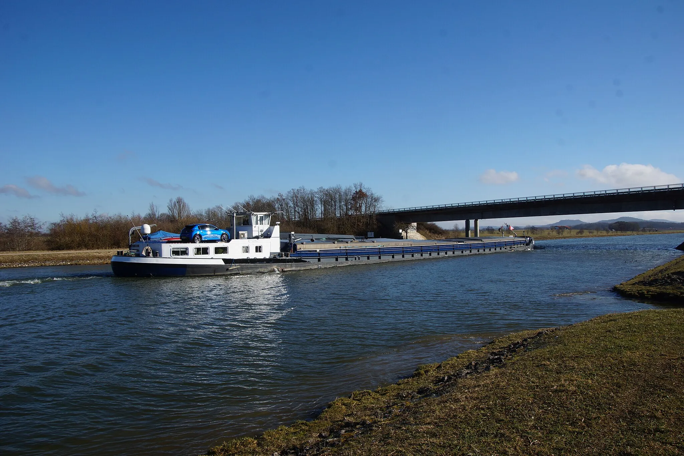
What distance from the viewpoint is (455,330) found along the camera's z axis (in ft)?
50.9

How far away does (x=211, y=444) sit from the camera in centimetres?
759

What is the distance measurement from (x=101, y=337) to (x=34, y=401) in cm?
614

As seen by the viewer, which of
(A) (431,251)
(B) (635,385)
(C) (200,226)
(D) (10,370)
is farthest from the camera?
(A) (431,251)

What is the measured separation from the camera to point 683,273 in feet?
74.3

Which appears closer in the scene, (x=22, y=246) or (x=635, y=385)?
(x=635, y=385)

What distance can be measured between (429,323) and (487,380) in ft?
29.1

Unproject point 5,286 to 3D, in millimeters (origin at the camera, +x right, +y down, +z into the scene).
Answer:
(-24220, 4187, 29531)

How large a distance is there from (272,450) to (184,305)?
17511 mm

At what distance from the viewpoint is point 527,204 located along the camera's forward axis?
73.3 meters

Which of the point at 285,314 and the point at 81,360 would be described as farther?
the point at 285,314

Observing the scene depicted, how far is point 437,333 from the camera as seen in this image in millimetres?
15141

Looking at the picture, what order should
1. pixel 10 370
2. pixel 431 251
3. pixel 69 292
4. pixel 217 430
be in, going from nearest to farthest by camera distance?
pixel 217 430, pixel 10 370, pixel 69 292, pixel 431 251

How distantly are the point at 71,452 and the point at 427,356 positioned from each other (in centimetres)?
892

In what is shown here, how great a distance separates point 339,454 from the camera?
587cm

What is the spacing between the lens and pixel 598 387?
691 cm

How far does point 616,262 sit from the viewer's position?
1759 inches

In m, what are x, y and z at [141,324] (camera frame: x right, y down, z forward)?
(-8.85, 4.28, 18.11)

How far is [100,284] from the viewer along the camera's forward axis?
31.1m

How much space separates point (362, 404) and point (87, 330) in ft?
46.2

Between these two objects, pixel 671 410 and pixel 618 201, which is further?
pixel 618 201

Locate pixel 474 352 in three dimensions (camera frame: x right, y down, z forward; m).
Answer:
(3.76, 3.55, 11.68)

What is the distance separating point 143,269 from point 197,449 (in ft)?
96.9
